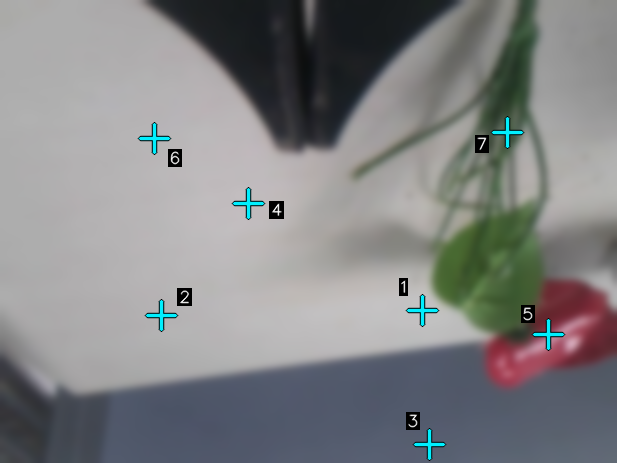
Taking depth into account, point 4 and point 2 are 18.9cm apart.
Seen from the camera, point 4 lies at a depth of 40.1cm.
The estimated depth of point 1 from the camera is 58.0cm.
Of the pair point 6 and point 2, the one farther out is point 2.
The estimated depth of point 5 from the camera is 42.7cm.
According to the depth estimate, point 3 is 85.0cm from the camera.
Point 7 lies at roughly 33.0cm from the camera.
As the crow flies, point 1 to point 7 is 29.2cm.
